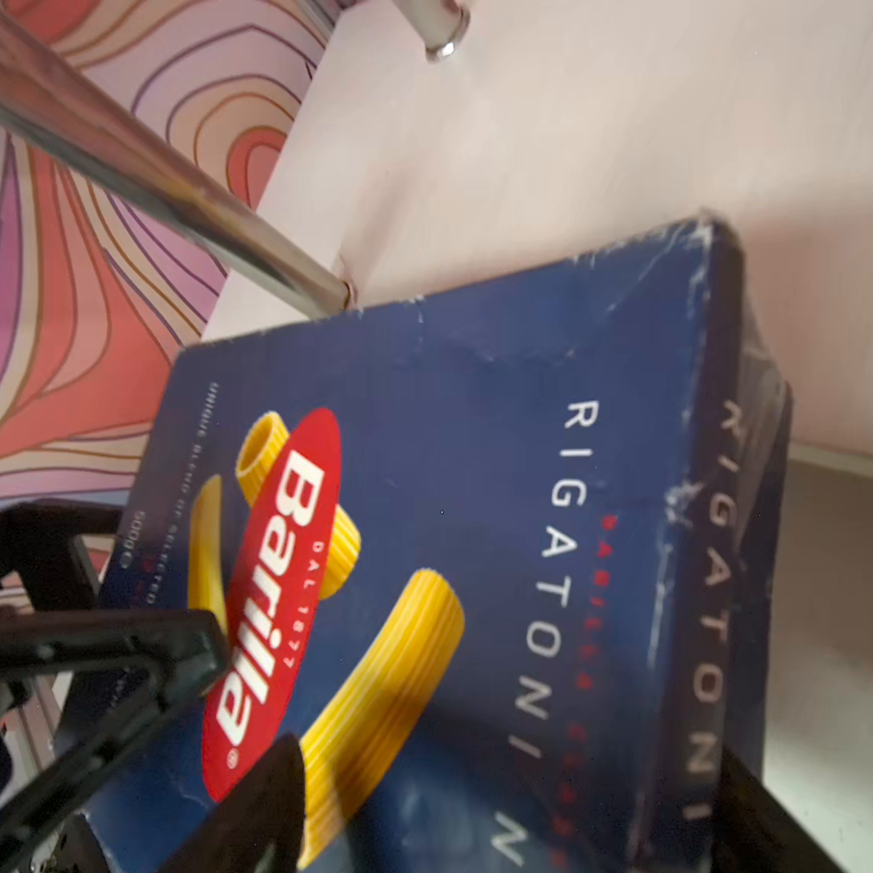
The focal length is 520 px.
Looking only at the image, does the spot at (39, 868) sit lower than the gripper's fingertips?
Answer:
Yes.
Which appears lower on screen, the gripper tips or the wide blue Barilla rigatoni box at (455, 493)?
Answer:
The gripper tips are lower in the picture.
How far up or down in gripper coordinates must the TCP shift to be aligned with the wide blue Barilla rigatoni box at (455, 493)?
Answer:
It's 1.6 inches up.
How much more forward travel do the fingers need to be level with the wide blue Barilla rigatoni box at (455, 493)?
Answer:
0.9 inches more.
